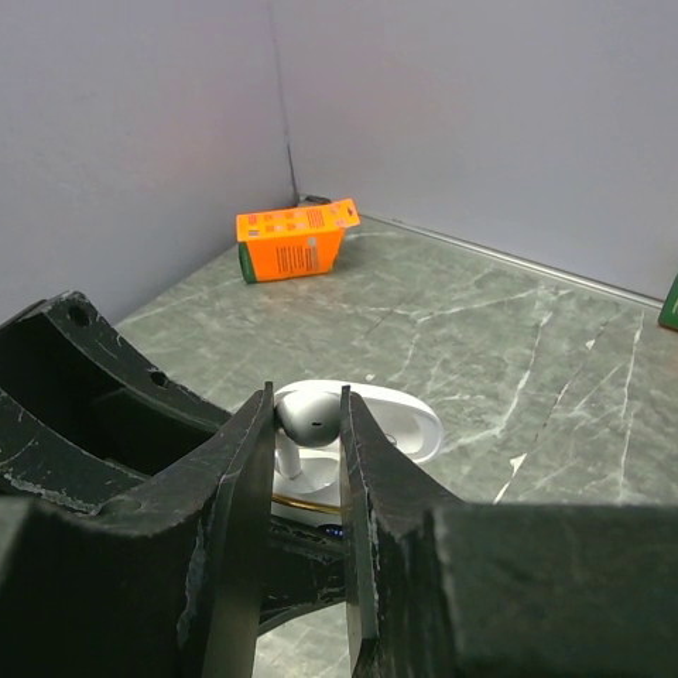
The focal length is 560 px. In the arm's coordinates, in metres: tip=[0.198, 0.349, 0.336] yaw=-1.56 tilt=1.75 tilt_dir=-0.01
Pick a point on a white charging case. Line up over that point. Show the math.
White charging case: pixel (308, 497)
Going straight down, the gripper lands at: (306, 404)
Gap right in the picture ≈ -0.002 m
Gap up in the picture ≈ -0.012 m
Picture right, in the arm's axes = (cos(yaw), sin(yaw)) = (cos(-1.56), sin(-1.56)) = (0.011, -1.000)
Picture up, in the arm's axes = (-sin(yaw), cos(yaw)) = (1.000, 0.011)
Move = gap right · picture right + gap up · picture up = -0.002 · (0.011, -1.000) + (-0.012) · (1.000, 0.011) = (-0.012, 0.002) m
New position = tip + move = (0.198, 0.349) + (-0.012, 0.002) = (0.186, 0.351) m
Length of the move = √((-0.012)² + 0.002²) = 0.012 m
Lined up to begin with (within 0.02 m)? 0.012 < 0.02, so yes
